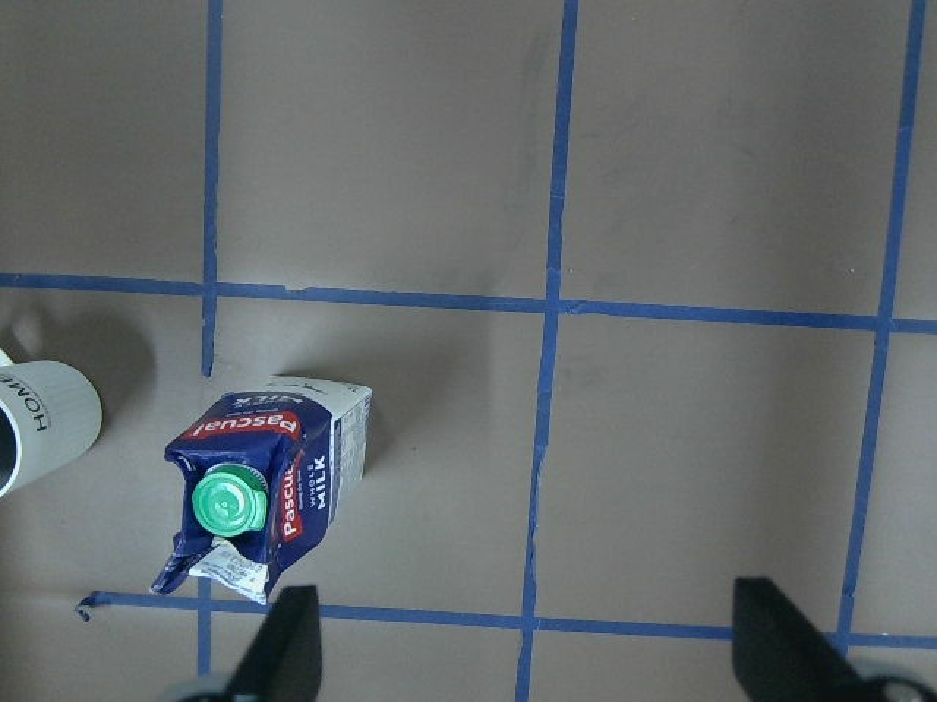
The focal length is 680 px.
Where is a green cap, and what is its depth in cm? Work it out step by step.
Location: (229, 497)
Endpoints: (192, 500), (267, 500)
Span in the image = 267 - 192 = 75 px
Actual span ≈ 3.5 cm
Depth = focal length · actual span / span in the image = 680 · 3.5 / 75 = 31.7 cm
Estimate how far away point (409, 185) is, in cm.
47.4
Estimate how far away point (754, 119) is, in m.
0.466
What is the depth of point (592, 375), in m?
0.488
